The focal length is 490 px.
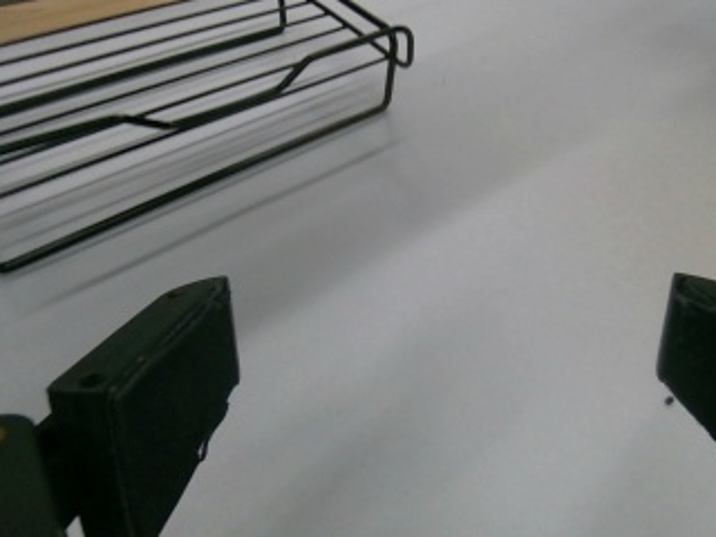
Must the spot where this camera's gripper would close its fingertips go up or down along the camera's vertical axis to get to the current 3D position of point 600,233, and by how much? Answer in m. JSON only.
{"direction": "up", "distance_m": 0.024}

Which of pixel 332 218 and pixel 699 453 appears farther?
pixel 332 218

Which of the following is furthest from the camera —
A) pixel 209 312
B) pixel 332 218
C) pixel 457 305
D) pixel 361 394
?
pixel 332 218

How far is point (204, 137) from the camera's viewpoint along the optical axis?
0.837ft

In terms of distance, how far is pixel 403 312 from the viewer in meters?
0.190

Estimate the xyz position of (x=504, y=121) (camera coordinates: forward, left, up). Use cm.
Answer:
(27.0, -8.3, 8.3)

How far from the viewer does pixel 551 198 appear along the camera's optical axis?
232mm

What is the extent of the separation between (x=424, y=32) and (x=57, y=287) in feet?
0.888

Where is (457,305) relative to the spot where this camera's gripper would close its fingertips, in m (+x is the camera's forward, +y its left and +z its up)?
(0.080, -0.021, -0.007)

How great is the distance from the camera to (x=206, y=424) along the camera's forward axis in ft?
0.272

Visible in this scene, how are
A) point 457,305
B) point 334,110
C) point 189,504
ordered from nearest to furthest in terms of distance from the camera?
point 189,504 → point 457,305 → point 334,110

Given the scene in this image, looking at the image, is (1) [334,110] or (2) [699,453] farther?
(1) [334,110]

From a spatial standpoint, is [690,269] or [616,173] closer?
[690,269]

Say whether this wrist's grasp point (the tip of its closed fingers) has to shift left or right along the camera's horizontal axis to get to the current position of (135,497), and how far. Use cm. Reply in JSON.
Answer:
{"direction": "left", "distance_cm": 4.8}

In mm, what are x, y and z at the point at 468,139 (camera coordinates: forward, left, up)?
(258, -60, 69)

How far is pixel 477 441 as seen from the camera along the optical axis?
15.9cm

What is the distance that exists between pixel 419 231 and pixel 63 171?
0.553ft

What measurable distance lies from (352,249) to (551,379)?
9.6 centimetres

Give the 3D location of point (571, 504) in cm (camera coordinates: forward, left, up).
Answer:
(14.6, -6.7, -7.4)

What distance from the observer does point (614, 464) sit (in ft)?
0.504

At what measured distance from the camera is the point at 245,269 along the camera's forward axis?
0.203m

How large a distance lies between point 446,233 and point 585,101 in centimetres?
14.7

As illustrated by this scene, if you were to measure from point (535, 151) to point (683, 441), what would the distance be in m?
0.157

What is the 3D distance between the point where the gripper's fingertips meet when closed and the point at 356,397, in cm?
7.0

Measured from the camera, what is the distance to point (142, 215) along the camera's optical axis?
0.221 m

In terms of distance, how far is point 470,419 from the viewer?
164mm

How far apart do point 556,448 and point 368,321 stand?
80mm
